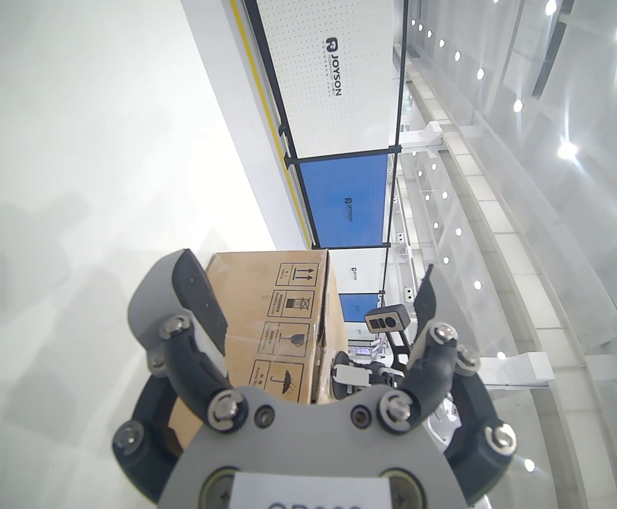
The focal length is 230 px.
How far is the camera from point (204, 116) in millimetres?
306

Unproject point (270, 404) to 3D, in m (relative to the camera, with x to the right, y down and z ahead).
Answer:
(-0.011, 0.040, 0.060)

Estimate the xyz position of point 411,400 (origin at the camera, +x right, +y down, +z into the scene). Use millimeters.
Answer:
(27, 40, 61)

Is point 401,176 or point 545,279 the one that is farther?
point 401,176

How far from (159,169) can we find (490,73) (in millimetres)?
7492

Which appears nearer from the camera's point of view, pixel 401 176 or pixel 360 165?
pixel 360 165

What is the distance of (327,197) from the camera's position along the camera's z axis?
2703mm

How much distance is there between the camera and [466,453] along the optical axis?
5.8 cm

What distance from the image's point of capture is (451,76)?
6194 mm

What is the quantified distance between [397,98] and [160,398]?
8.122ft

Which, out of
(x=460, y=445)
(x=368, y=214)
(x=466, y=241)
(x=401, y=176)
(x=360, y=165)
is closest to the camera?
(x=460, y=445)

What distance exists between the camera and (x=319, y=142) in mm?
2214

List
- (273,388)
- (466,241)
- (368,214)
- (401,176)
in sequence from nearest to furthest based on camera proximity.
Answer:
1. (273,388)
2. (368,214)
3. (466,241)
4. (401,176)

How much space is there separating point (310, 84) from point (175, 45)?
6.441ft

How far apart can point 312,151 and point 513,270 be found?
512.7 cm

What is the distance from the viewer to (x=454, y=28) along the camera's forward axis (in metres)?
5.554

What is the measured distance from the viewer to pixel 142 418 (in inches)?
2.62

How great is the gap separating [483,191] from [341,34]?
5.627m

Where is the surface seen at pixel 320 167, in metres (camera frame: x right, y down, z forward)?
(0.085, -0.918, 2.426)

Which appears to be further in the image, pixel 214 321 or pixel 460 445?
pixel 214 321

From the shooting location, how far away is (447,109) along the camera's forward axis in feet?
20.912

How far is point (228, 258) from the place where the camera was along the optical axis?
0.293 m

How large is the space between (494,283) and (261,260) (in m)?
6.606
